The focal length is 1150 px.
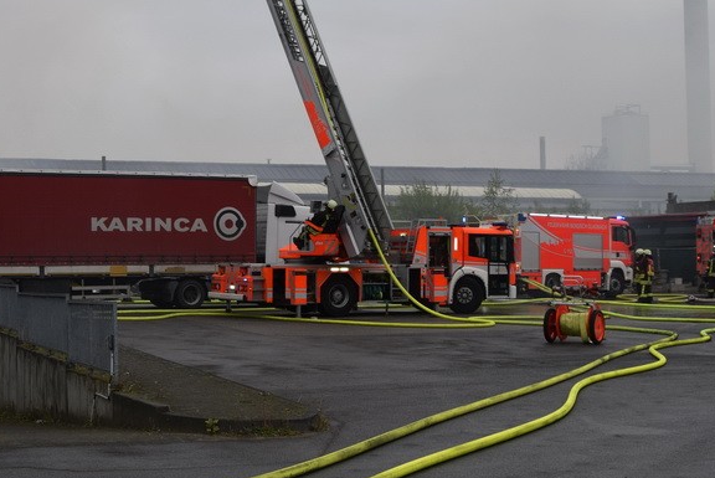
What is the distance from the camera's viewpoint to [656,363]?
16530mm

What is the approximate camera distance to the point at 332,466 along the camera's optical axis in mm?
8738

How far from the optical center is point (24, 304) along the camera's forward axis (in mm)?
17642

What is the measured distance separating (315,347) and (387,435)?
1046cm

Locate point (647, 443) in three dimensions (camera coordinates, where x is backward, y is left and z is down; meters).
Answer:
(-10.01, -2.44, 1.73)

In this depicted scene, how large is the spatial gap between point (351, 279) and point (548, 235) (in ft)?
43.5

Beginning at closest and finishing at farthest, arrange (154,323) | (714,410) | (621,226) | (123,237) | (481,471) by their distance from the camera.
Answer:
(481,471)
(714,410)
(154,323)
(123,237)
(621,226)

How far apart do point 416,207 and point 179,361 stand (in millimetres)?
56676

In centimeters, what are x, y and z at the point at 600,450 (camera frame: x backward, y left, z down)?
(-970, -199, 174)

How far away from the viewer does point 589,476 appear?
27.9 ft

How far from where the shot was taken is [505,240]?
1226 inches

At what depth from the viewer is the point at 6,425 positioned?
14927 mm

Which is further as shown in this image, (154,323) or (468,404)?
(154,323)

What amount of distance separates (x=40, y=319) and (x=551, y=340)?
9.21 metres

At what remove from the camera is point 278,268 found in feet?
93.4

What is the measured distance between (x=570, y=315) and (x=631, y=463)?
11.7 metres

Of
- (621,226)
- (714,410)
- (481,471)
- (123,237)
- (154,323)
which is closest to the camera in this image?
(481,471)

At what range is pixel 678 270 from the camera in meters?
48.4

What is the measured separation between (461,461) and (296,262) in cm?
1975

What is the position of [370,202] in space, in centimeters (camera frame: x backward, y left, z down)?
(-2922, -32, -91)

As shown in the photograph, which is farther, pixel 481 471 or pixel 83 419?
pixel 83 419

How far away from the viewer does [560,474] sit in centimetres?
855

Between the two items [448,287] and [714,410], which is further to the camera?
[448,287]
